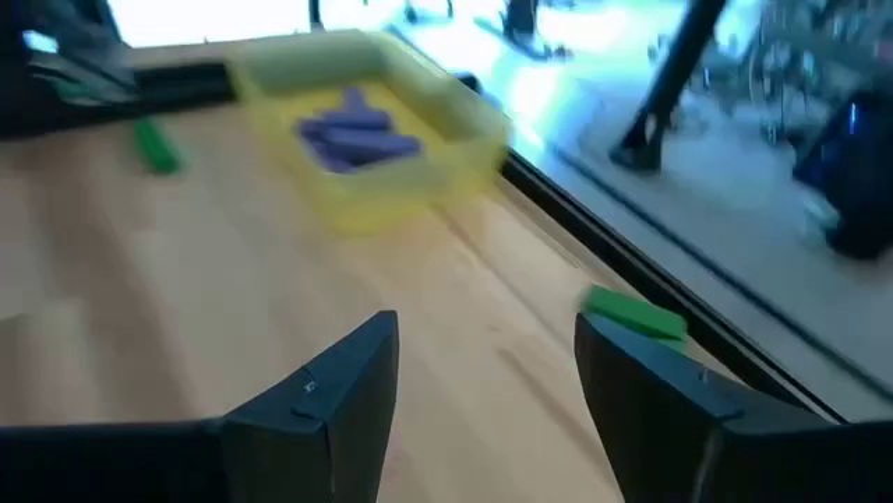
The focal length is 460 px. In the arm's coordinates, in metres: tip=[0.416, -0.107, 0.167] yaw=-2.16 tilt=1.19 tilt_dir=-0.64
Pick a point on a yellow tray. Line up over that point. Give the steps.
Yellow tray: at (417, 182)
Where the gripper would land: below the picture
Gap right in the picture ≈ -0.024 m
Gap up in the picture ≈ 0.251 m
Picture right, in the arm's axes = (cos(yaw), sin(yaw)) = (cos(-2.16), sin(-2.16)) = (-0.556, -0.831)
Picture up, in the arm's axes = (-sin(yaw), cos(yaw)) = (0.831, -0.556)
Move = gap right × picture right + gap up × picture up = -0.024 × (-0.556, -0.831) + 0.251 × (0.831, -0.556) = (0.222, -0.120) m
New position = tip + move = (0.416, -0.107) + (0.222, -0.120) = (0.638, -0.227) m
Distance to move = √(0.222² + (-0.120)²) = 0.252 m
Lined up before moving (within 0.02 m)? 0.252 ≥ 0.02, so no
